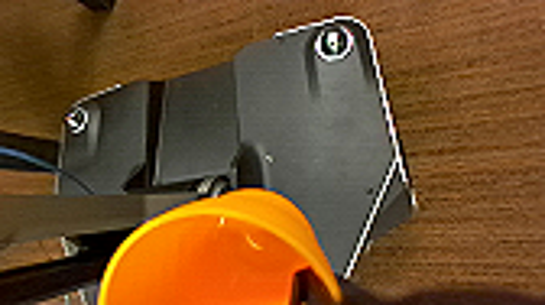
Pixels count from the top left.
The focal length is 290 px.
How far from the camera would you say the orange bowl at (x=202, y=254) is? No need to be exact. About 15 cm
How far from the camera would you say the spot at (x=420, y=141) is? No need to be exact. About 56 cm
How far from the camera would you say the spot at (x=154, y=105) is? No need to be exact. About 58 cm
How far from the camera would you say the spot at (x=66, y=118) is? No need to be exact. About 62 cm
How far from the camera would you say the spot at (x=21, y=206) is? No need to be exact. About 20 cm
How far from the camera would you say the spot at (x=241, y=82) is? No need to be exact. About 50 cm
